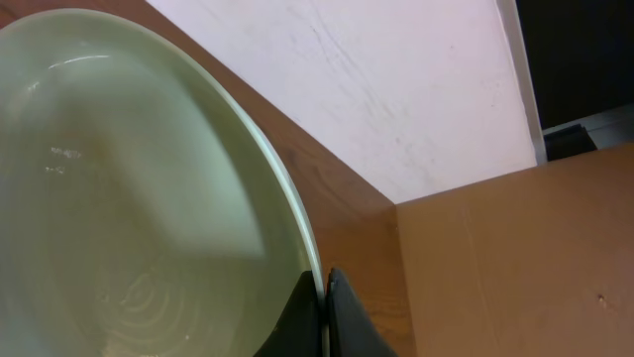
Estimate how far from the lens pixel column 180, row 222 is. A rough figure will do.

124 mm

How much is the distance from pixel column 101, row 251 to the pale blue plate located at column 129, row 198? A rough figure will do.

30 mm

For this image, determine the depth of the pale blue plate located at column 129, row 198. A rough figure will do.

129 mm

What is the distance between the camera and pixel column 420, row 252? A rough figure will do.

826 mm

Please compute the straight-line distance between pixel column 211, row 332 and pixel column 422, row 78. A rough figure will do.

506 mm

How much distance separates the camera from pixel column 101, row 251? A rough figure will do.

137 mm

